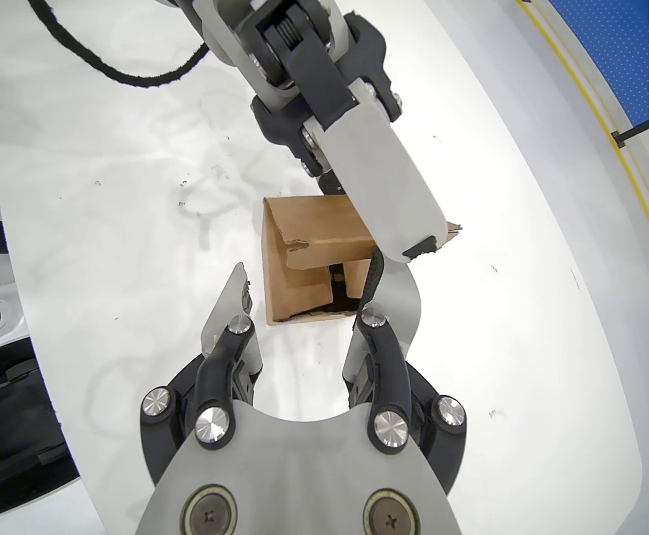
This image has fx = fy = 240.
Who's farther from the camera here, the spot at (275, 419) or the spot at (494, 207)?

the spot at (494, 207)

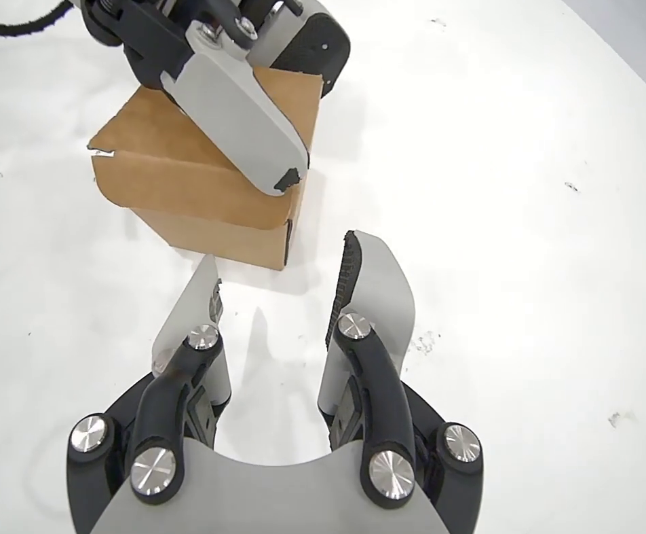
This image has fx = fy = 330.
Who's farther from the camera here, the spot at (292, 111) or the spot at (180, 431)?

the spot at (292, 111)

